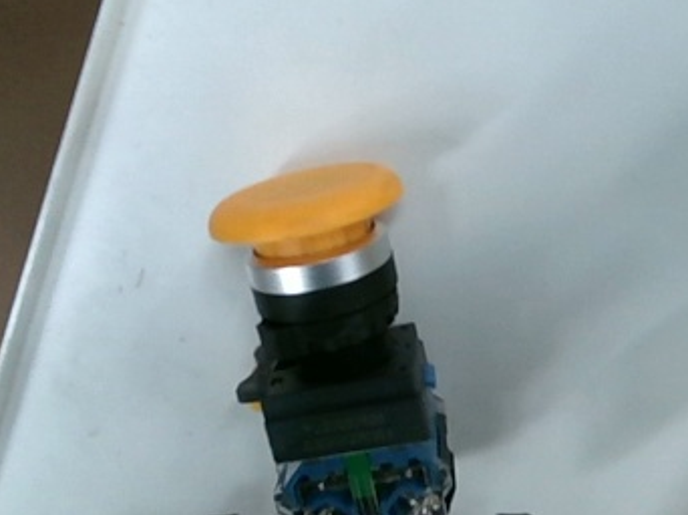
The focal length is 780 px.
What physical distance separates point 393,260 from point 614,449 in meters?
0.10

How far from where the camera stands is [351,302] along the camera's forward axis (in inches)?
8.59

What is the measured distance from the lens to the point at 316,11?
0.23 meters

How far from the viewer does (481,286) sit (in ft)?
0.80

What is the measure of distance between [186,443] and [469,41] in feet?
0.53

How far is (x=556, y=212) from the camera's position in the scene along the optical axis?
0.759 ft

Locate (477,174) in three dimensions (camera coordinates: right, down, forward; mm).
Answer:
(41, -25, 234)

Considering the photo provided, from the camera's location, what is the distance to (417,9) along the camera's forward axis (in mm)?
224

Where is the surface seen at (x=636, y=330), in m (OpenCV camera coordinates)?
(0.091, 0.023, 0.235)

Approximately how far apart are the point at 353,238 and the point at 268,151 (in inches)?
1.70

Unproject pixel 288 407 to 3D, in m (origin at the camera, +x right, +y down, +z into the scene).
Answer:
(-0.015, 0.042, 0.218)

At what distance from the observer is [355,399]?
0.21 m

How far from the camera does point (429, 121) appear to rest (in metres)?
0.23

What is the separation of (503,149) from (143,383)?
0.469ft

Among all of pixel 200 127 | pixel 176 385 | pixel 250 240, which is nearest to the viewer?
pixel 250 240

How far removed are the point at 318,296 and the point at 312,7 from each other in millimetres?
86

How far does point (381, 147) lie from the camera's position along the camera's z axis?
0.24m

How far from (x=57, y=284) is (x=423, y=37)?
0.14 meters

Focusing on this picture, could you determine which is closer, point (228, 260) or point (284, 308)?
point (284, 308)

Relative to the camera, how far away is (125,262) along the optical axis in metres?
0.26

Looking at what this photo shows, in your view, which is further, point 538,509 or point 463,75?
point 538,509

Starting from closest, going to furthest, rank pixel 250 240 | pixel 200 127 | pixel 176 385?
1. pixel 250 240
2. pixel 200 127
3. pixel 176 385

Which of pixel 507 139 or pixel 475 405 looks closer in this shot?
pixel 507 139
